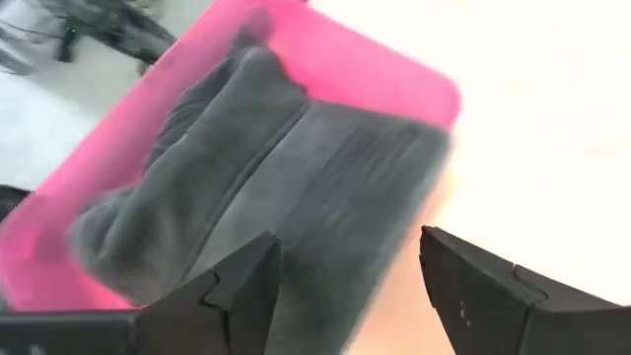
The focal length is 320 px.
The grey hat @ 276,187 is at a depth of 6.3 inches.
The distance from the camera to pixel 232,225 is 6.2 inches.
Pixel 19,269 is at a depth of 8.4 inches.
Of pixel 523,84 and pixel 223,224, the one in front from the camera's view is pixel 223,224.
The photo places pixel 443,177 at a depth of 8.1 inches.
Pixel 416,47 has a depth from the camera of 9.7 inches.
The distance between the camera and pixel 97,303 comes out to 9.2 inches.
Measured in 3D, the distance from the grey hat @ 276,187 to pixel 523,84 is 7.1 inches.
